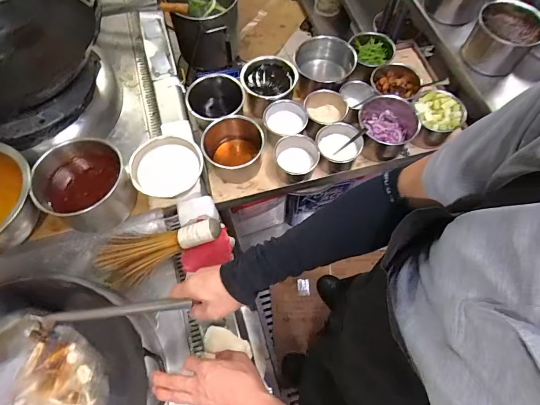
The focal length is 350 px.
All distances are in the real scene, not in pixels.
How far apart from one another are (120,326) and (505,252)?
25.04 inches

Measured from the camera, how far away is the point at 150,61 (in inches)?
41.04

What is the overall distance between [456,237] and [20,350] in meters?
0.783

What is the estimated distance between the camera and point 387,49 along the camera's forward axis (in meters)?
1.025

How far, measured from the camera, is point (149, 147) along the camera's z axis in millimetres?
832

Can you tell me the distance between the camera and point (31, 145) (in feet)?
2.911

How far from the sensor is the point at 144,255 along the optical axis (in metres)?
0.785

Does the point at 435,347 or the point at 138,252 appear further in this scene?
the point at 138,252

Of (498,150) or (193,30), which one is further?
(193,30)

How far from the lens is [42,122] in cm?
89.1

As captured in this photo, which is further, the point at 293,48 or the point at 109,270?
the point at 293,48

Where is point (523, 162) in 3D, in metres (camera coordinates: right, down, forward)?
(0.204, -0.032, 0.281)

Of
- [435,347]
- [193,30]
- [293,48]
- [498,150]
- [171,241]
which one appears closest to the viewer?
[435,347]

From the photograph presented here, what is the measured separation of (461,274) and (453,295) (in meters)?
0.019

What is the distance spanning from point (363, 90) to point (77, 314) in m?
0.864

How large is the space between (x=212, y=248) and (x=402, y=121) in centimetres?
61.3

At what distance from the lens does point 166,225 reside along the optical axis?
2.972ft

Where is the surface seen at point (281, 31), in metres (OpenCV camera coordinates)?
(0.072, -1.093, 2.227)

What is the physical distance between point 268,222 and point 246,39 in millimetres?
1239

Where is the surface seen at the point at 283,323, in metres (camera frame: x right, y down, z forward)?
(0.058, 0.511, 1.467)

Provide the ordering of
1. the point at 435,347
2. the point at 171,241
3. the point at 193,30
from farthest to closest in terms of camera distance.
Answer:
the point at 193,30 → the point at 171,241 → the point at 435,347

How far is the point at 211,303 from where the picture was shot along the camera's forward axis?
51.3cm

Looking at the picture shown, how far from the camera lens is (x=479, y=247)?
0.954 ft
